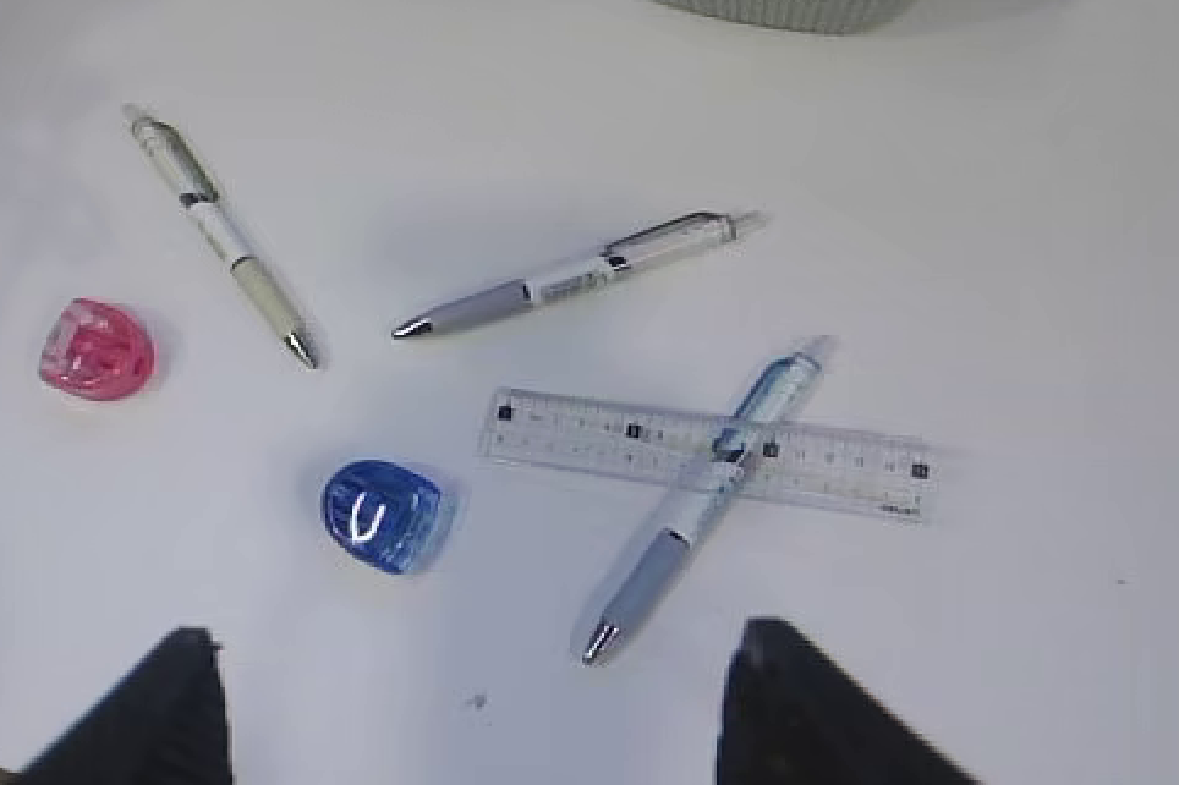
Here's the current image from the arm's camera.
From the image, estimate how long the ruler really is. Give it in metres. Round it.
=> 0.16 m
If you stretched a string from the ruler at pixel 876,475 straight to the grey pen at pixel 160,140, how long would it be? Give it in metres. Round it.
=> 0.32 m
